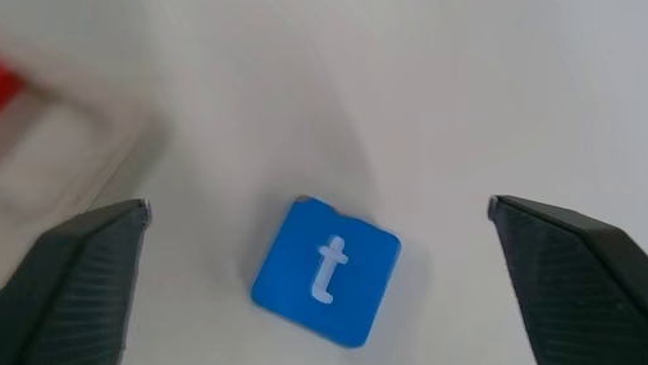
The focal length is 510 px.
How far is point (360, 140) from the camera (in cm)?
16.5
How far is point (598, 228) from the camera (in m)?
0.076
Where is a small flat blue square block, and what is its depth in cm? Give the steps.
Pixel: (325, 270)
Edges: (273, 245), (382, 297)
Size in pixels = √((382 - 273)² + (297 - 245)²) = 121 px
Actual size ≈ 3.2 cm
Distance from the camera = focal length · actual size / size in pixels = 510 · 3.2 / 121 = 13.5 cm
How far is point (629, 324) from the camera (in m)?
0.064
